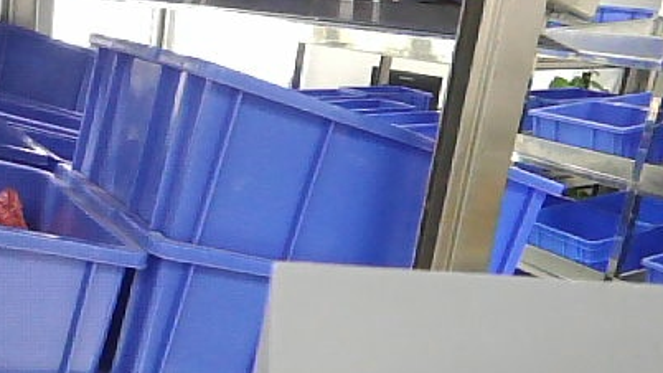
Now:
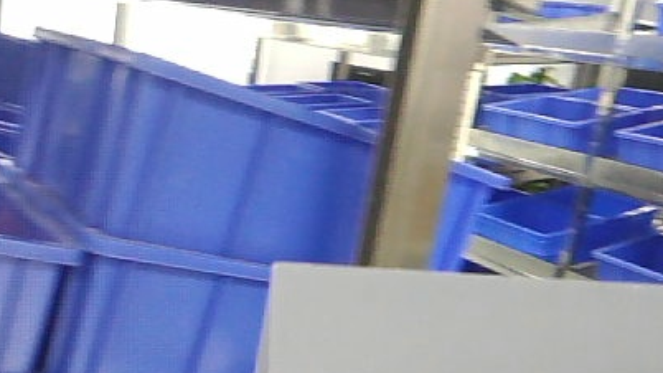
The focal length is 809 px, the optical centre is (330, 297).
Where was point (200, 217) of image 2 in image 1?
[259, 221]
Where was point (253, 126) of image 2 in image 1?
[310, 132]
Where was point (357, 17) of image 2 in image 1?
[409, 23]
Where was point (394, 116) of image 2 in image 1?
[454, 123]
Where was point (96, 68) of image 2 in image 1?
[155, 74]
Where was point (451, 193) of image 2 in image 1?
[505, 200]
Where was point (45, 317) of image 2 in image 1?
[109, 319]
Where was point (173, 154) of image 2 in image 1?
[235, 160]
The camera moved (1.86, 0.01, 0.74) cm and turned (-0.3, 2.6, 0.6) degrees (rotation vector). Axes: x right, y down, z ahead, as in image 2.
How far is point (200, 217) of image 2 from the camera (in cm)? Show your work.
Match in image 1: (259, 221)
Lens distortion: small
With the camera's turn undone = (259, 221) rotated by (0.3, -2.6, -0.6) degrees = (221, 217)
Parallax in x = 221 - 200 = 21 px
Pixels from centre = 221 - 330 = -109 px
Depth = (focal length * move right - pixels from centre * move ahead) / parallax = (809 * 1.86 - (-109) * 0.74) / 21 = (1504.74 - (-80.66)) / 21 = 1585.4 / 21 = 75.5 cm
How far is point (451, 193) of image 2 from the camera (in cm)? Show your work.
Match in image 1: (505, 200)
Lens distortion: small
With the camera's turn undone = (505, 200) rotated by (0.3, -2.6, -0.6) degrees = (466, 195)
Parallax in x = 466 - 451 = 15 px
Pixels from centre = 466 - 330 = 136 px
Depth = (focal length * move right - pixels from centre * move ahead) / parallax = (809 * 1.86 - 136 * 0.74) / 15 = (1504.74 - 100.64) / 15 = 1404.1 / 15 = 93.6 cm
